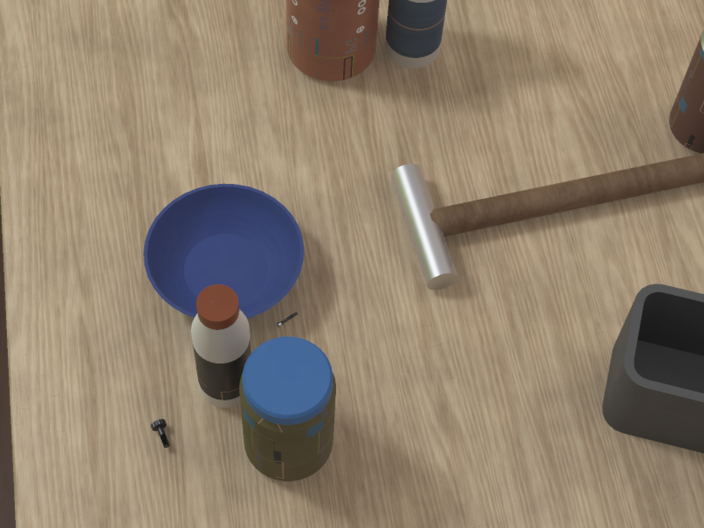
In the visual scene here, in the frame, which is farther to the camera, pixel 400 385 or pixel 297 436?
pixel 400 385

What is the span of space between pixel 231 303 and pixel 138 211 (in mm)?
228

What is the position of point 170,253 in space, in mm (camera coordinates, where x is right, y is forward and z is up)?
(-150, 1143, 8)

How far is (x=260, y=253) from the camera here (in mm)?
1156

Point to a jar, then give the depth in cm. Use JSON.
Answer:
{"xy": [288, 408], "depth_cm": 96.0}

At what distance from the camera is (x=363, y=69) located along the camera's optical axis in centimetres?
125.0

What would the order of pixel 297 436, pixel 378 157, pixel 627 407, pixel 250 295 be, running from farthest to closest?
pixel 378 157
pixel 250 295
pixel 627 407
pixel 297 436

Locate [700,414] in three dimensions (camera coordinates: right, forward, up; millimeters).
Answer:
(259, 1030, -112)

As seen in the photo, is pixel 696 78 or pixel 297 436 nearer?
pixel 297 436

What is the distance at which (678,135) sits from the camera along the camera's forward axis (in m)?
1.22

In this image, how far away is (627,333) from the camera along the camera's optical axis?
104.5cm

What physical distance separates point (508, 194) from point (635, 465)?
0.25m

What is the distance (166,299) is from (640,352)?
384mm

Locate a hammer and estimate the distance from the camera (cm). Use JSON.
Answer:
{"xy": [521, 206], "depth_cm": 116.5}

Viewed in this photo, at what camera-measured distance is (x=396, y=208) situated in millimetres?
1188

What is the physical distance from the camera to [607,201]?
3.885ft

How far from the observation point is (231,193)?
3.790 feet

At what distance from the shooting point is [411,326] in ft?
3.71

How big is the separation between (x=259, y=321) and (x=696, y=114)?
414 mm
